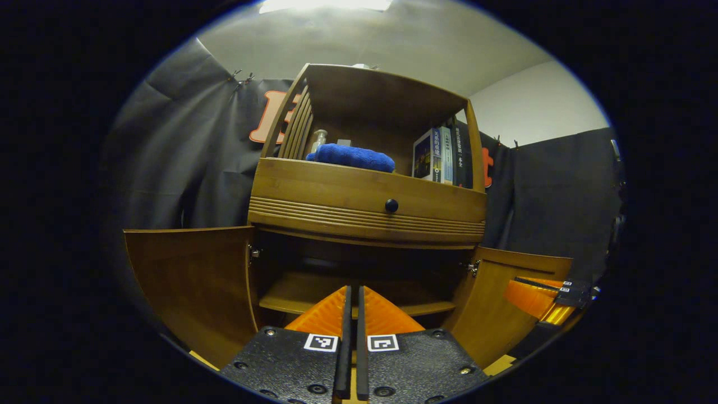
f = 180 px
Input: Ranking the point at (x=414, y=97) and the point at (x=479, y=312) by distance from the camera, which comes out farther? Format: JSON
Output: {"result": "point at (x=414, y=97)"}
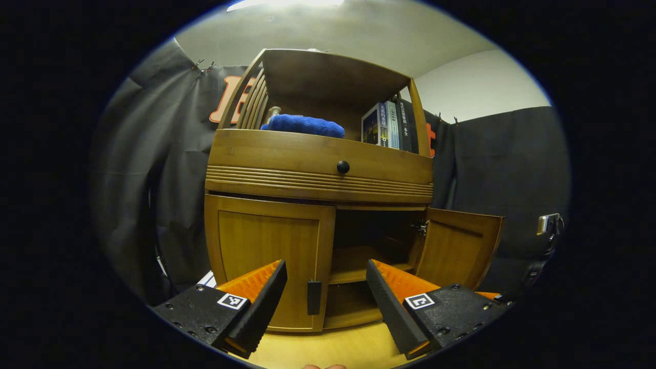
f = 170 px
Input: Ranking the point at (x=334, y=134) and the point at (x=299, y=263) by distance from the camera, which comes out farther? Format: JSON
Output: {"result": "point at (x=334, y=134)"}
